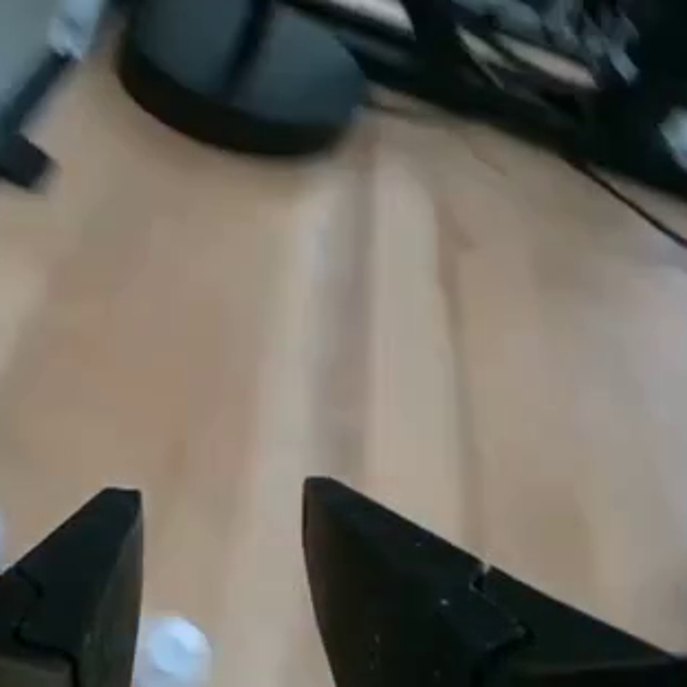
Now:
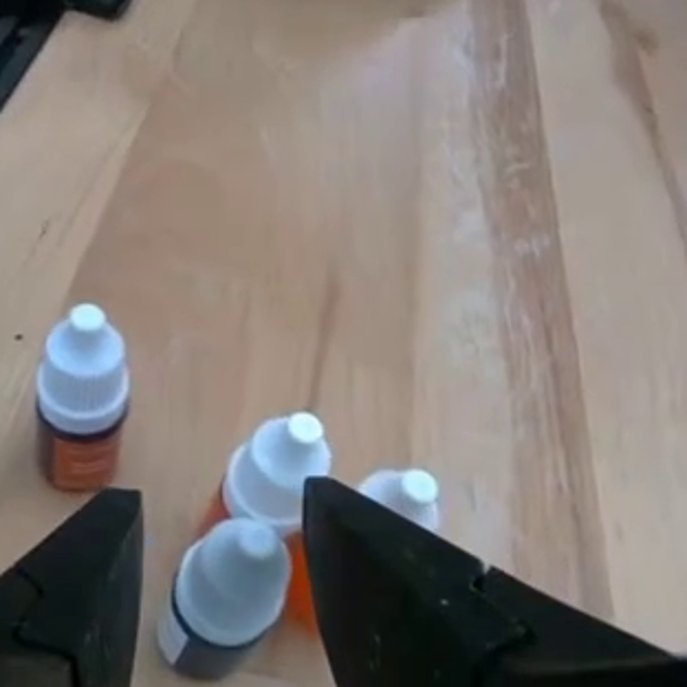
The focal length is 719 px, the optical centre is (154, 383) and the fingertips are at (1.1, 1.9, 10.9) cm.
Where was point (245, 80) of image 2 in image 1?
[134, 258]
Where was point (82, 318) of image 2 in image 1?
out of view
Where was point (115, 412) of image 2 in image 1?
out of view
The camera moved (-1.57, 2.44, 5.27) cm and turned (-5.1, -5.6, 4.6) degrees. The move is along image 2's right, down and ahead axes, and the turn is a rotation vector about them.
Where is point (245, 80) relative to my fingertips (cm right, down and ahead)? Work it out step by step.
In image 1: (134, 258)
Lens distortion: small
Corrected for the turn = (134, 258) rotated by (5.1, 5.6, -4.6) degrees = (192, 190)
Parallax in y = 190 − 80 = 110 px
Pixels from centre = 190 − 383 = -193 px
Depth = (focal length × move down − pixels from centre × move ahead) / parallax = (719 × 2.44 − (-193) × 5.27) / 110 = (1754.36 − (-1017.11)) / 110 = 2771.47 / 110 = 25.2 cm
Right of the camera = (x − centre x) × depth / focal length = (245 − 154) × 25.2 / 719 = 3.2 cm
Down from the camera = (y − centre y) × depth / focal length = (80 − 383) × 25.2 / 719 = -10.6 cm
From the fingertips = (right, down, depth) − fingertips = (3.2, -10.6, 25.2) − (1.1, 1.9, 10.9) = (2.1, -12.5, 14.3) cm
Would the fingertips close on that exact spot? no
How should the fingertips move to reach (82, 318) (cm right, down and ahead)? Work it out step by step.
In image 1: out of view, so can't triangulate
Depth by eye ≈ 12.3 cm
Right of the camera = (x − centre x) × depth / focal length = (82 − 154) × 12.3 / 719 = -1.2 cm
Down from the camera = (y − centre y) × depth / focal length = (318 − 383) × 12.3 / 719 = -1.1 cm
From the fingertips = (right, down, depth) − fingertips = (-1.2, -1.1, 12.3) − (1.1, 1.9, 10.9) = (-2.3, -3.0, 1.4) cm
Would the fingertips close on that exact spot? no
